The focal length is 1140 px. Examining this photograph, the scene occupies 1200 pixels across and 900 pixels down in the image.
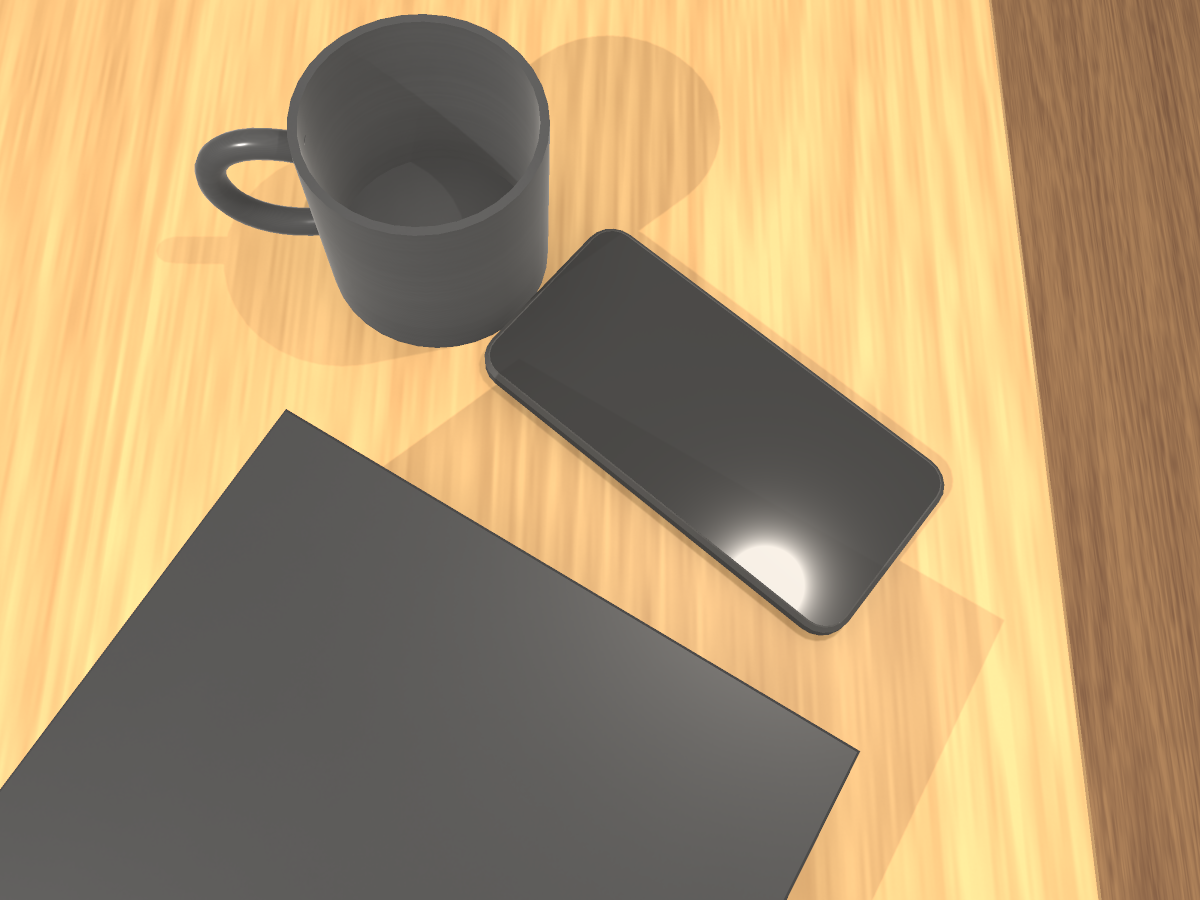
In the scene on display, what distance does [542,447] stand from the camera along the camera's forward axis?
15.93 inches

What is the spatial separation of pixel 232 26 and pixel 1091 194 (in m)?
1.365

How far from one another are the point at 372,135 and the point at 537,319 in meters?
0.088

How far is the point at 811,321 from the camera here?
42.7 centimetres

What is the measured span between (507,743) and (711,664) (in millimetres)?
56

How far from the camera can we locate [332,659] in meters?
0.291

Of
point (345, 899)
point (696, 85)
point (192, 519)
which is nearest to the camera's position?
point (345, 899)

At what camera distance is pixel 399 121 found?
41.1cm

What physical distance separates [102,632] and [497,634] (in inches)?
6.27

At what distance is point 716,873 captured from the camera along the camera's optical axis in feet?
0.915

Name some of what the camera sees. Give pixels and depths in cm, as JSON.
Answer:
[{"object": "phone", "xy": [716, 429], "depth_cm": 40.1}]

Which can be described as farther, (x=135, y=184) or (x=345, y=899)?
(x=135, y=184)

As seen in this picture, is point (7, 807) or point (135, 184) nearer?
point (7, 807)

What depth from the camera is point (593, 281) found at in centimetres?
41.8

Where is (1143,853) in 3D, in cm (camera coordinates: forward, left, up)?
(125.9, -60.0, -44.5)

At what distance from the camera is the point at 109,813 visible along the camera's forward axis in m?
0.276

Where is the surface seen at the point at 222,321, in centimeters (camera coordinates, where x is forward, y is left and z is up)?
(41.4, 13.7, 4.7)

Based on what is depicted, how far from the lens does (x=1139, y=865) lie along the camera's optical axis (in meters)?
1.255
